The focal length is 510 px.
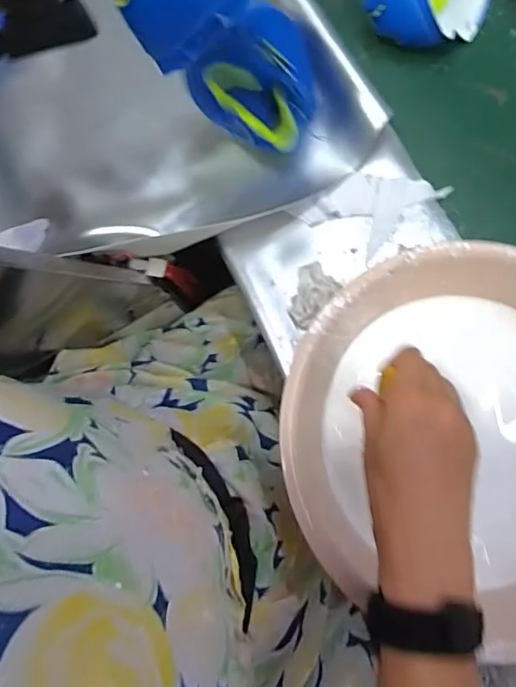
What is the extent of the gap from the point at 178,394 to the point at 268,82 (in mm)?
335

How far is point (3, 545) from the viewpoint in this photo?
24.9 centimetres

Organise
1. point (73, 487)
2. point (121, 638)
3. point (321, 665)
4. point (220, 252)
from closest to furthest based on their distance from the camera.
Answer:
1. point (121, 638)
2. point (73, 487)
3. point (321, 665)
4. point (220, 252)

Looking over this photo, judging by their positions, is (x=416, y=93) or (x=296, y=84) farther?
(x=416, y=93)

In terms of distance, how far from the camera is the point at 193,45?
1.265 feet

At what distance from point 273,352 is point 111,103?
38.8 cm

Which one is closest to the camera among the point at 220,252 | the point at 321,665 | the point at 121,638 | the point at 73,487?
the point at 121,638

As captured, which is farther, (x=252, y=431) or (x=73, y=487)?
(x=252, y=431)

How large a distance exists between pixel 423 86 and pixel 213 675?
0.665 m

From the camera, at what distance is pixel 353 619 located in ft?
1.769

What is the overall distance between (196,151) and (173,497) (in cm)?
43.5

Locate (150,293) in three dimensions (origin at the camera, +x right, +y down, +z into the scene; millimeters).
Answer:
(-113, -62, 588)

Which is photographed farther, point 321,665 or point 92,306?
point 92,306

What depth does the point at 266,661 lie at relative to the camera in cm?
43.8

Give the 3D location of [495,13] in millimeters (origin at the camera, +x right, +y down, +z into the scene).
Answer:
(344, -482, 640)

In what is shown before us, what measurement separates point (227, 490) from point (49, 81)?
55.7 cm

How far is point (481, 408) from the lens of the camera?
20.39 inches

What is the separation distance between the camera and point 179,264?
24.34 inches

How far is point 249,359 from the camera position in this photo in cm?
65.4

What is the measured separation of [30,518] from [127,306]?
14.00 inches

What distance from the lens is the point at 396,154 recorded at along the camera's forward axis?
0.582 meters

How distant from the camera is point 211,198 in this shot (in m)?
0.597

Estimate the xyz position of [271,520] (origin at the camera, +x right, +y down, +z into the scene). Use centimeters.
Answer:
(1.7, 14.5, 45.8)
